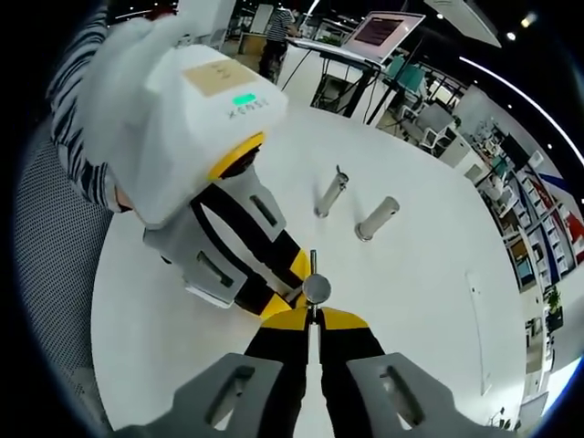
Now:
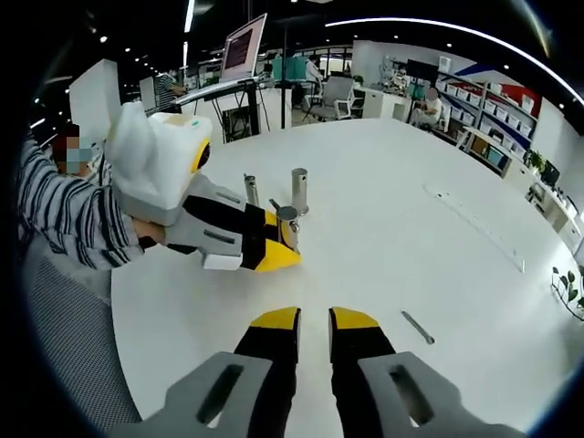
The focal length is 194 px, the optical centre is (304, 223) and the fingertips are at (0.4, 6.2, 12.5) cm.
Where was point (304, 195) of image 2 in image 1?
[379, 224]
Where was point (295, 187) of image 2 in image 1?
[376, 213]
